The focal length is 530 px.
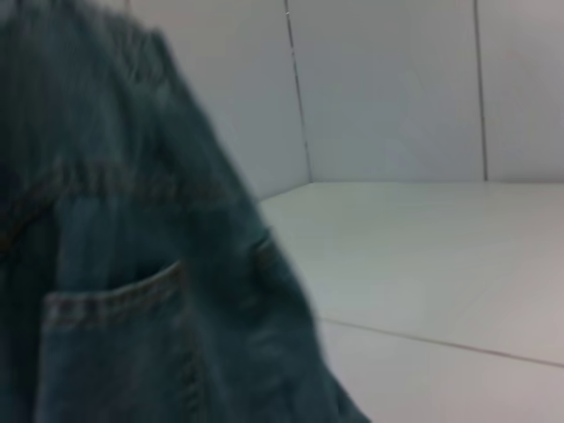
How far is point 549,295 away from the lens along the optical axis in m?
0.461

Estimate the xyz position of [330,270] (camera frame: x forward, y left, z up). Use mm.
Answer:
(592, -48, -65)

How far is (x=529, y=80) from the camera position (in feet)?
2.660

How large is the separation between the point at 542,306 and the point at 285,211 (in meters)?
0.515

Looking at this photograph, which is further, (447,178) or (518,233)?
(447,178)

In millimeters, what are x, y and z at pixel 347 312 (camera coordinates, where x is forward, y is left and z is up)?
(479, -54, -89)

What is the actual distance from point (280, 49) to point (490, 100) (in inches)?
15.18

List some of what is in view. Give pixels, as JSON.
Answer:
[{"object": "pocket", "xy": [115, 344]}]

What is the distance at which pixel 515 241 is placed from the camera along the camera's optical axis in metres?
0.610

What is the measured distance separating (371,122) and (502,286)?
21.64 inches

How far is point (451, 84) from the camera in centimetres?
88.0

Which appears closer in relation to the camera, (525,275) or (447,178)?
(525,275)

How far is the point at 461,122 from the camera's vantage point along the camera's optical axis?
2.925ft

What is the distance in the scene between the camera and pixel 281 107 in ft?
3.341

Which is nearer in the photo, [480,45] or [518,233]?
[518,233]

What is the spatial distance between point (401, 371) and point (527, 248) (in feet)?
0.930

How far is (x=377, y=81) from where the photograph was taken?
3.129ft

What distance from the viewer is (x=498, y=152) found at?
2.863ft
